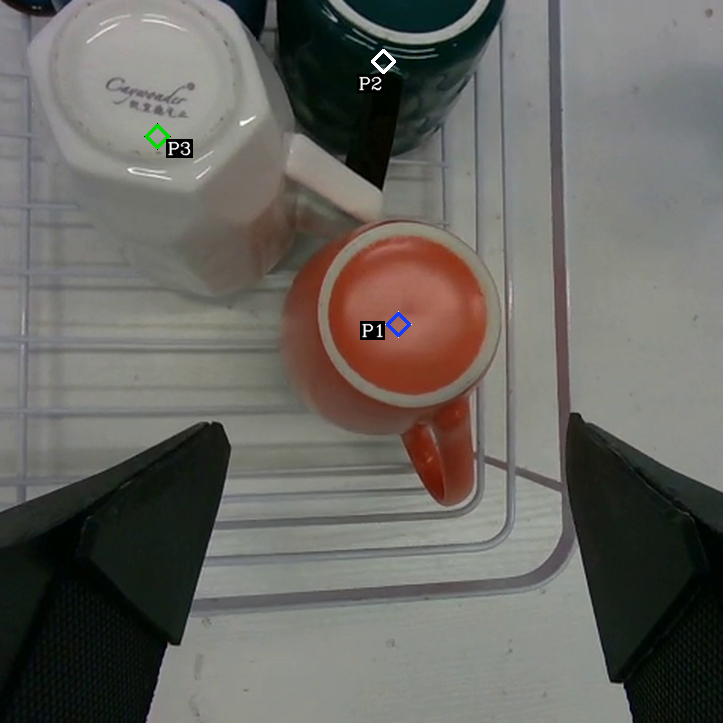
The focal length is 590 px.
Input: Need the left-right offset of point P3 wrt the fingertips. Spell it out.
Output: left six centimetres
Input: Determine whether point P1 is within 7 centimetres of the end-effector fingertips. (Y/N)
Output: Y
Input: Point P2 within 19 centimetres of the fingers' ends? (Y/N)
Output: Y
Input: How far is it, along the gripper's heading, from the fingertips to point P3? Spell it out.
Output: seven centimetres
